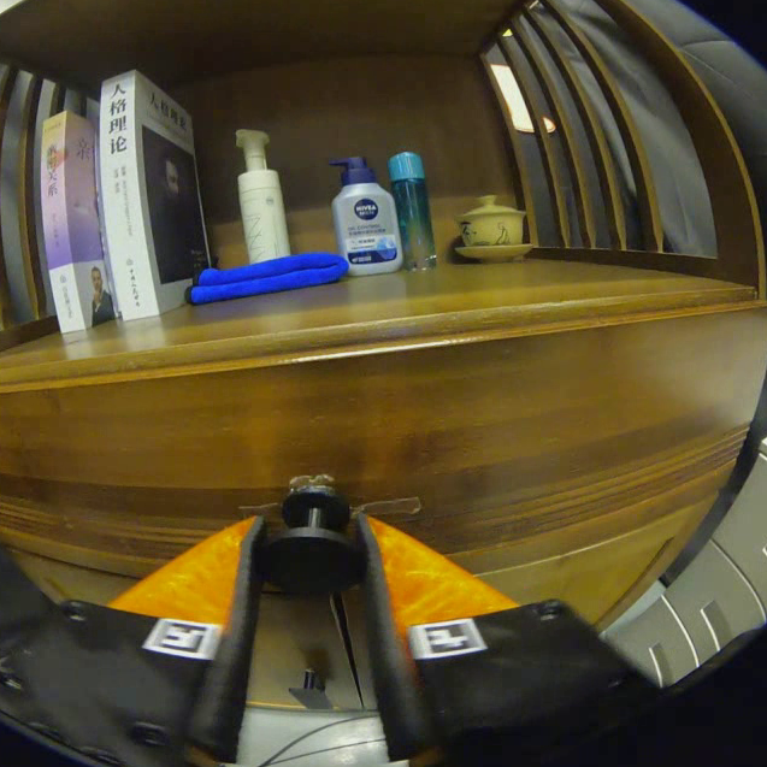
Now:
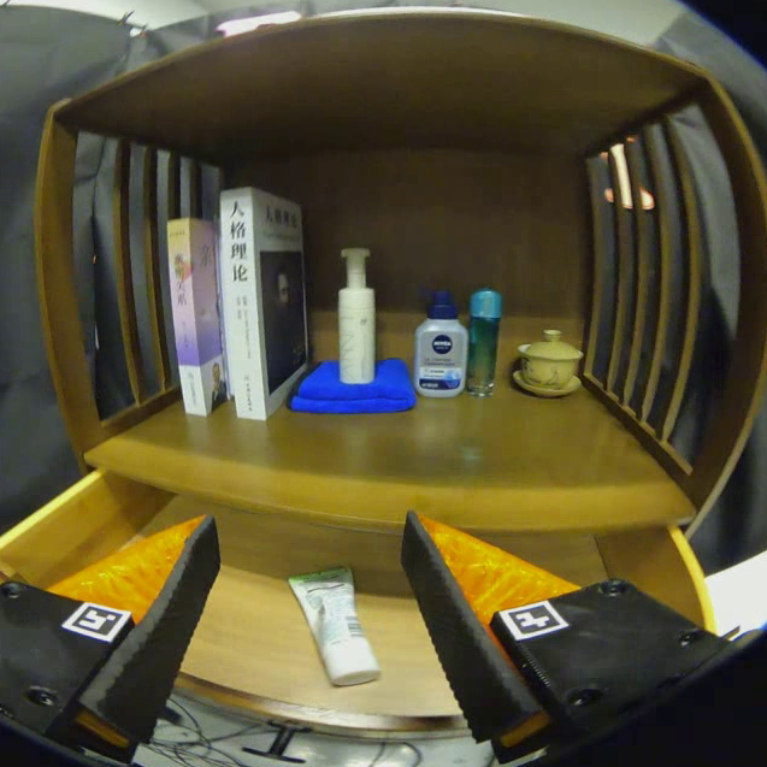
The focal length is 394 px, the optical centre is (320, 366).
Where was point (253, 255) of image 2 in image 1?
[134, 128]
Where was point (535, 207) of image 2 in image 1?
[437, 95]
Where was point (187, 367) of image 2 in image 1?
[58, 270]
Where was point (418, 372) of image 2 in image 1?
[344, 245]
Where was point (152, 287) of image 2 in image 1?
[23, 205]
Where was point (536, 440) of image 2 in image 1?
[518, 273]
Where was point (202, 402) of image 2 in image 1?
[80, 312]
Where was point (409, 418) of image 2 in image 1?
[344, 293]
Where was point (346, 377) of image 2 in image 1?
[256, 260]
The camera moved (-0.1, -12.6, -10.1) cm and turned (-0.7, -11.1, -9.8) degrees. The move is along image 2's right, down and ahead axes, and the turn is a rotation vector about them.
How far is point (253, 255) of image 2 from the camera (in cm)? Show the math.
Same point in image 1: (134, 128)
Lens distortion: too large to triangulate
Depth by eye ≈ 35.6 cm
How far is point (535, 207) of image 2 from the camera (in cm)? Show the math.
Same point in image 1: (437, 95)
Lens distortion: too large to triangulate
Depth by eye ≈ 43.1 cm
